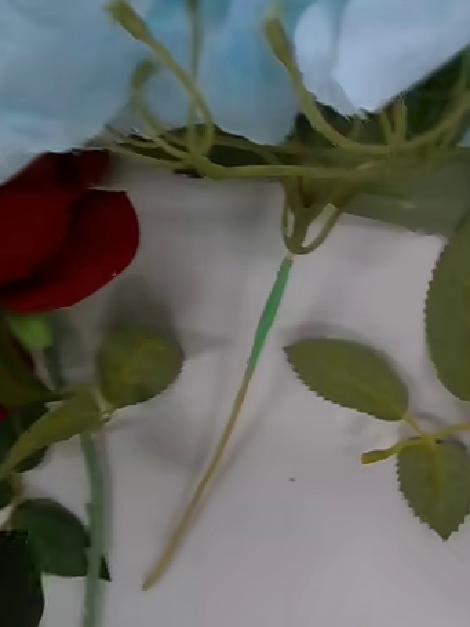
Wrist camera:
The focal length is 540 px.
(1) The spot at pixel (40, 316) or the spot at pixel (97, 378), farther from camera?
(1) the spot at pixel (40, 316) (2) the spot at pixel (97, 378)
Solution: (2)
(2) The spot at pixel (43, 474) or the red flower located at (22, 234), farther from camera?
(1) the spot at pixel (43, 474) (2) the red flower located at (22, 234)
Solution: (1)
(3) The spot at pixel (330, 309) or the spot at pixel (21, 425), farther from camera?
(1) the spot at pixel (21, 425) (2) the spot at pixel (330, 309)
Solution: (1)
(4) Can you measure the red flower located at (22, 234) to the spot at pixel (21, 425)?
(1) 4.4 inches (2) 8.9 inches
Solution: (1)
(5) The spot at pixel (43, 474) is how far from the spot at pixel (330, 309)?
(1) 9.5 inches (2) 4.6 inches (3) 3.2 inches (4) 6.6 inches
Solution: (4)
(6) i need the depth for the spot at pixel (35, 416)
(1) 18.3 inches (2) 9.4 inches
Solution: (2)
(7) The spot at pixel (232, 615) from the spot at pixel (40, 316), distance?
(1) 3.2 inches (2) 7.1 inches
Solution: (2)
